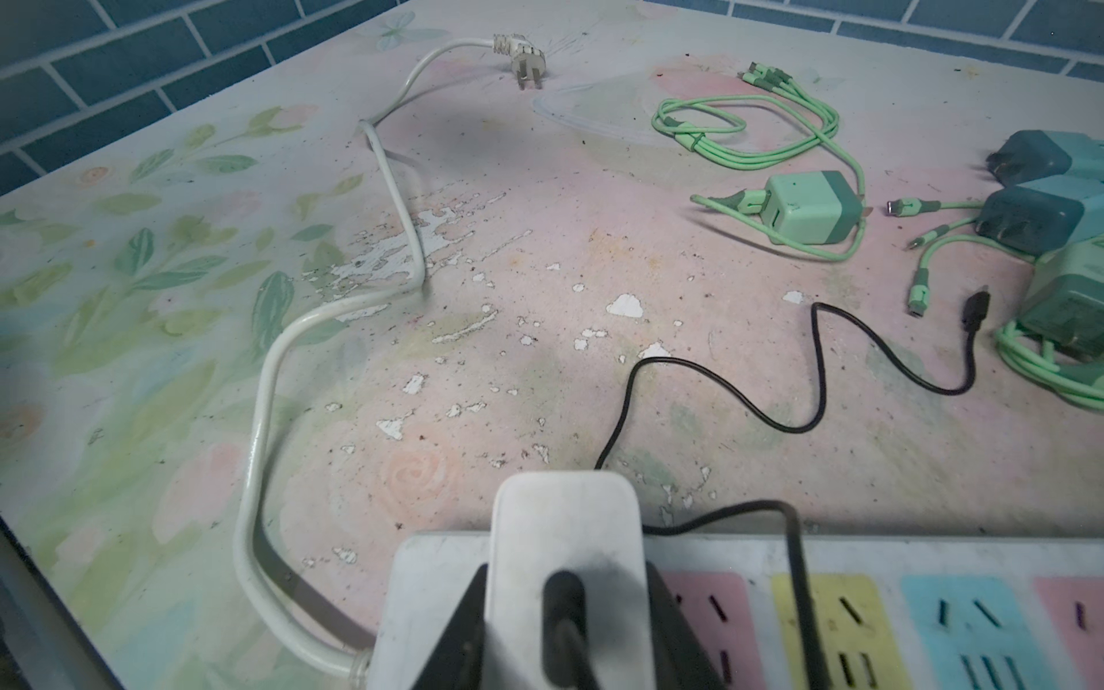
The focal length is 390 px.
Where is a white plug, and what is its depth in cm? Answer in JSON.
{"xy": [526, 56], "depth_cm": 37.6}
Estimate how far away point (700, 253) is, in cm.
25.3
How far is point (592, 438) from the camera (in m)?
0.188
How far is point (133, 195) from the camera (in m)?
0.306
